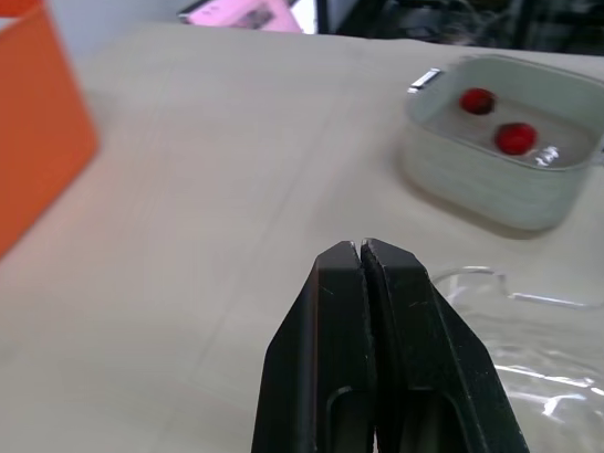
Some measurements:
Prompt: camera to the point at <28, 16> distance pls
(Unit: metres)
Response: ~0.348 m

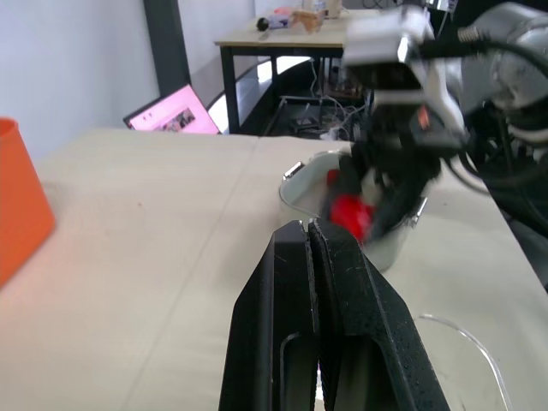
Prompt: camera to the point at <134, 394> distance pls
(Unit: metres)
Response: ~0.279 m

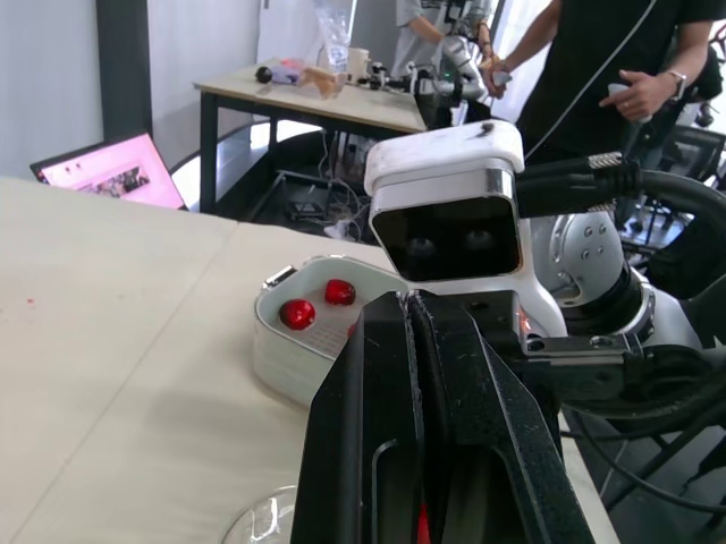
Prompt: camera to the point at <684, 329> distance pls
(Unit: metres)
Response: ~0.283 m

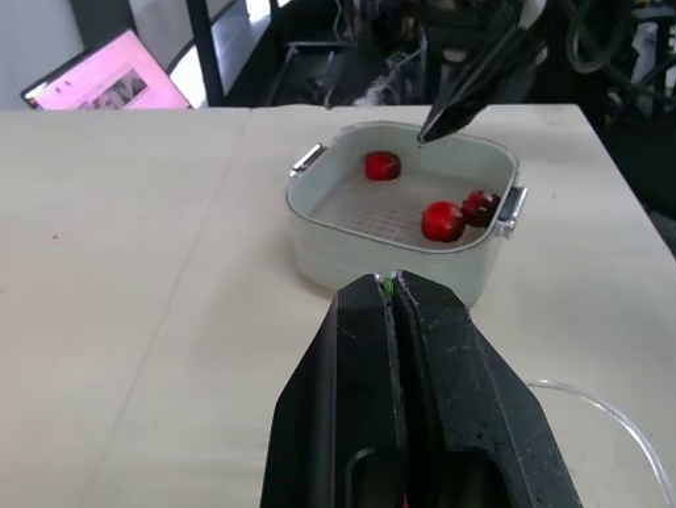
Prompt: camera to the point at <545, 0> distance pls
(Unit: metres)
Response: ~0.262 m

